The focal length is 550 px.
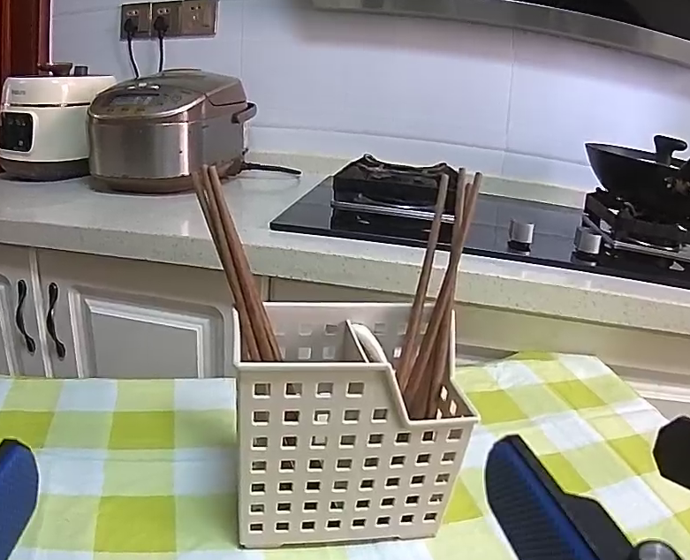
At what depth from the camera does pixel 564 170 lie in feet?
3.738

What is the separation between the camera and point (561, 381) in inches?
23.23

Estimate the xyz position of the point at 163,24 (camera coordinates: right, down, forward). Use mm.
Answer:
(-415, -620, 1155)

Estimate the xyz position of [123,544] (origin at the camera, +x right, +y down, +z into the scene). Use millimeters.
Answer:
(-143, 178, 312)

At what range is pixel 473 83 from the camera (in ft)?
3.645

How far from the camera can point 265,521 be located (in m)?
0.319

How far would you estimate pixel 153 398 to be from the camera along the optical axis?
48.1 centimetres

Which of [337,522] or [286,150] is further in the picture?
[286,150]

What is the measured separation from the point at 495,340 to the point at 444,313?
1.110 feet

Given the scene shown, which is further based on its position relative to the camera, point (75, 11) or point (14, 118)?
point (75, 11)

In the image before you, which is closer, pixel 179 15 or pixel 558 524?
pixel 558 524

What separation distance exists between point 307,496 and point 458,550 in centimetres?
12.2

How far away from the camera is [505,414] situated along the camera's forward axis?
0.520 m

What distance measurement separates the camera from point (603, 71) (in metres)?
1.053

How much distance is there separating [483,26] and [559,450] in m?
0.926

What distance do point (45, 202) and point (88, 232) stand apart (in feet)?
0.717

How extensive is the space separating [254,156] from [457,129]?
459mm

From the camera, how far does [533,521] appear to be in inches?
3.58

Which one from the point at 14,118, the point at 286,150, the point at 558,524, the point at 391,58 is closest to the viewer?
the point at 558,524

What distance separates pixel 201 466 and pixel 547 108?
1039 mm

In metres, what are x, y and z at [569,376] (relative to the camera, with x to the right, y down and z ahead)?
(0.269, 0.111, 0.602)

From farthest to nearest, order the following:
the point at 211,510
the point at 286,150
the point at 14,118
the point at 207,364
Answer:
the point at 286,150, the point at 14,118, the point at 207,364, the point at 211,510

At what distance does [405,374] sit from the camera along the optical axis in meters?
0.356
